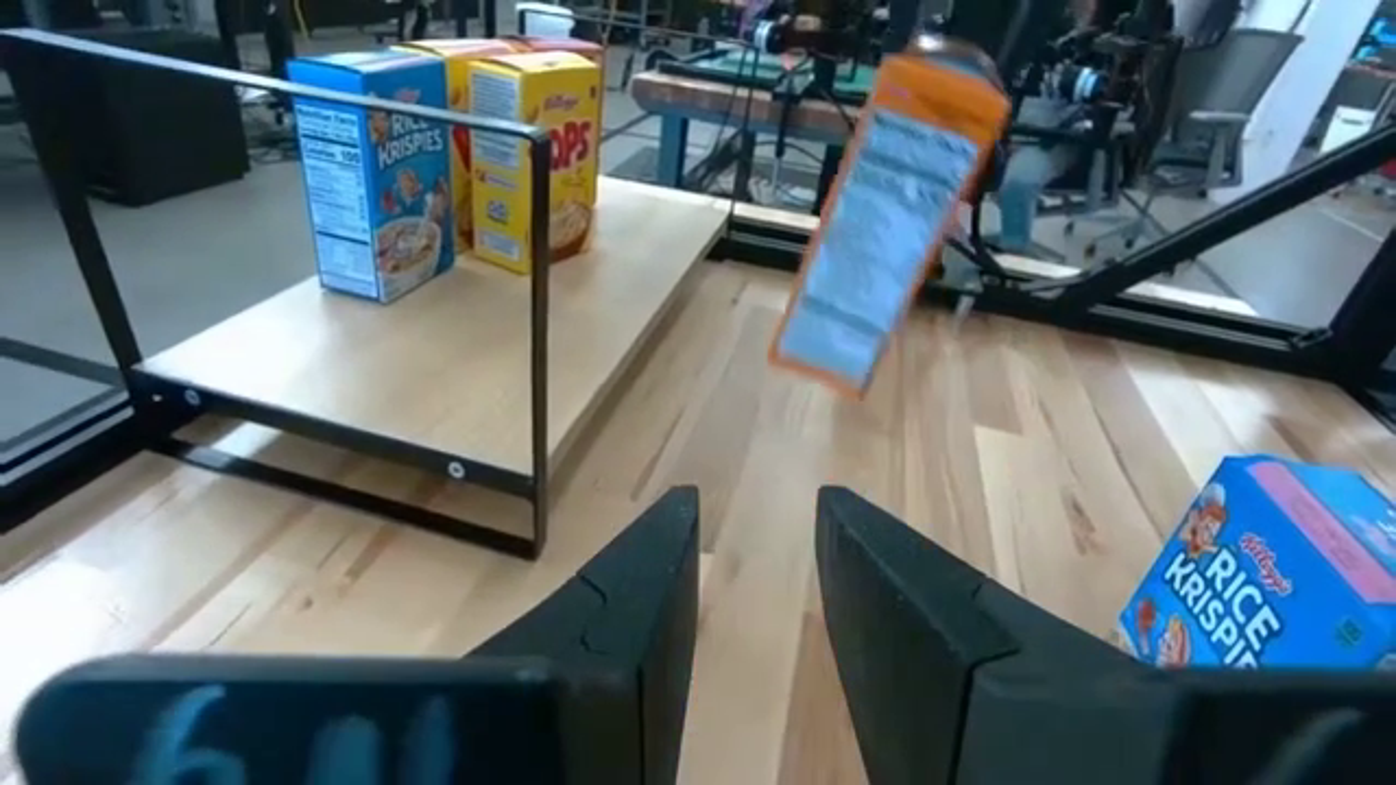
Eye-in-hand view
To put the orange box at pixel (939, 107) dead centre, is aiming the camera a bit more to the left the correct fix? no
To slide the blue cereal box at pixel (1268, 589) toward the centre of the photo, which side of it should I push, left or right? right
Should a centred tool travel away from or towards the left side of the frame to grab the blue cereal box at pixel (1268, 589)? away from
